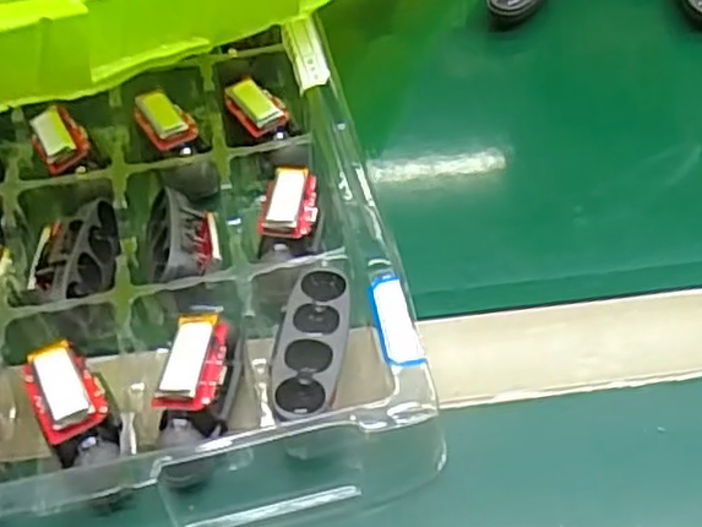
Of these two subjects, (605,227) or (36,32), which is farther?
(605,227)

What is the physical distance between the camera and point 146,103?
38.0 cm

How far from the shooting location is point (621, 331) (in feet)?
1.041

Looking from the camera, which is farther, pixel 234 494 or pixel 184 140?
pixel 184 140

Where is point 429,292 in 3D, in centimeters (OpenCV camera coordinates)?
(3.2, 1.2, 33.3)

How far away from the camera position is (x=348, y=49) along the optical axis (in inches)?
20.13

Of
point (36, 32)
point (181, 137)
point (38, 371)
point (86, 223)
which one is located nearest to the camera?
point (36, 32)

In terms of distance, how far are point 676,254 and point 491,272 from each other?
85 mm

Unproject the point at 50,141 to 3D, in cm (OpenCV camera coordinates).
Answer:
(-13.2, -5.4, 36.4)

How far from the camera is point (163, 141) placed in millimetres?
367

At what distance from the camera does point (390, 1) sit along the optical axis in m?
0.535

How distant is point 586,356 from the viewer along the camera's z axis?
311 mm

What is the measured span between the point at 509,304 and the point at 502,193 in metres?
0.070

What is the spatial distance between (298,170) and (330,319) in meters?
0.076

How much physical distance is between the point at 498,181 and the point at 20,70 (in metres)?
0.223

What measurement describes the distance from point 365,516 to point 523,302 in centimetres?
11.1

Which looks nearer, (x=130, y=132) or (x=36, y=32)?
(x=36, y=32)

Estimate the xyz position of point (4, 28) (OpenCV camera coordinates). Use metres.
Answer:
(-0.097, -0.065, 0.231)

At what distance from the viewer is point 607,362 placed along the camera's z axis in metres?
0.309

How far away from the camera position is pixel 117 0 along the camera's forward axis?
27.2 cm

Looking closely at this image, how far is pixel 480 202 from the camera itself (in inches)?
14.86

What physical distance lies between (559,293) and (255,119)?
15.6cm

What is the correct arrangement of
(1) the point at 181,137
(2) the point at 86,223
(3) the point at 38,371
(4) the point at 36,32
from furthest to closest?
1. (1) the point at 181,137
2. (2) the point at 86,223
3. (3) the point at 38,371
4. (4) the point at 36,32
